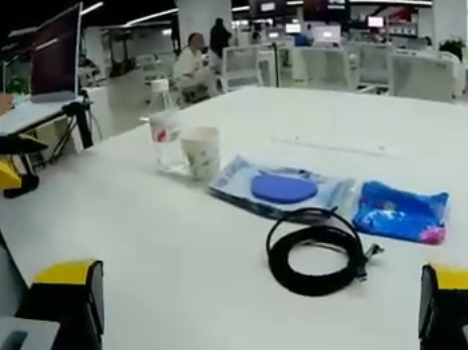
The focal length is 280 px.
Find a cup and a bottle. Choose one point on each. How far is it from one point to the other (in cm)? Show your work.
Cup: pixel (199, 140), depth ≈ 46.2 cm
Bottle: pixel (163, 120), depth ≈ 49.8 cm
Offset in the image plane ≈ 8.5 cm
Depth offset = 49.8 − 46.2 = 3.6 cm
Straight-line distance = √(offset in the image plane² + depth offset²) = √(8.5² + 3.6²) = 9.2 cm
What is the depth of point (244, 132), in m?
0.734
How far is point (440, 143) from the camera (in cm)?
58.2
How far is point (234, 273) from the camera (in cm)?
29.2
